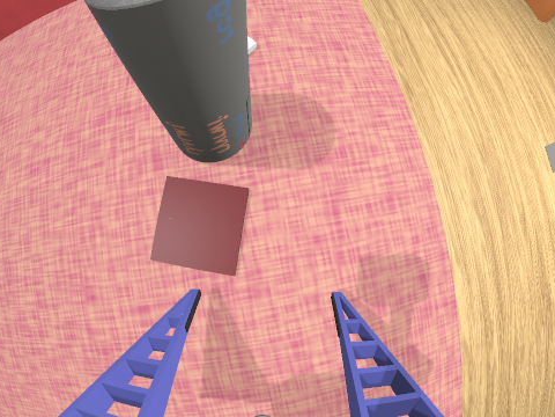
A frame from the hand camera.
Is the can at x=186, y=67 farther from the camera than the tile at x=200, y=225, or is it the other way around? the tile
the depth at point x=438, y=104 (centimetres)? approx. 111.7 cm
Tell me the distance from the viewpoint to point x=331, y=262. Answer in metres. approx. 0.175 m
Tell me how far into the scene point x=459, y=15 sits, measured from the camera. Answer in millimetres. approx. 1277 mm
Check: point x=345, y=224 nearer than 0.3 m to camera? yes
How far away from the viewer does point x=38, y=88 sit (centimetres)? approx. 18.8 cm
